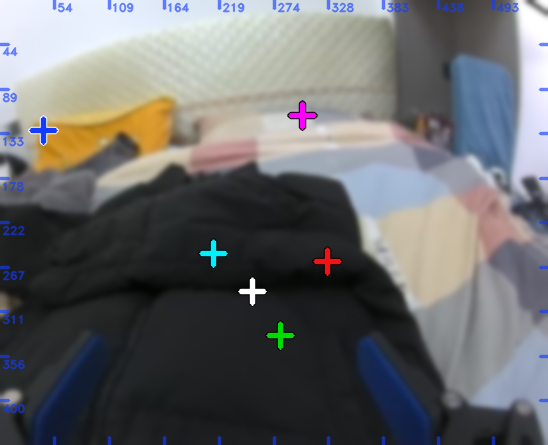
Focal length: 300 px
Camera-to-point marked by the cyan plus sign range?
approximately 31.8 cm
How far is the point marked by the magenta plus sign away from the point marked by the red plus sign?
approximately 78.6 cm
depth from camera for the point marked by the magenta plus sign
approximately 99.5 cm
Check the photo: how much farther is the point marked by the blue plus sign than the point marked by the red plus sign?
approximately 60.7 cm
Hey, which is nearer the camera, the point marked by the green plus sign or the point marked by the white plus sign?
the point marked by the green plus sign
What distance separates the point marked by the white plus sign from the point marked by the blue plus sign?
approximately 119.6 cm
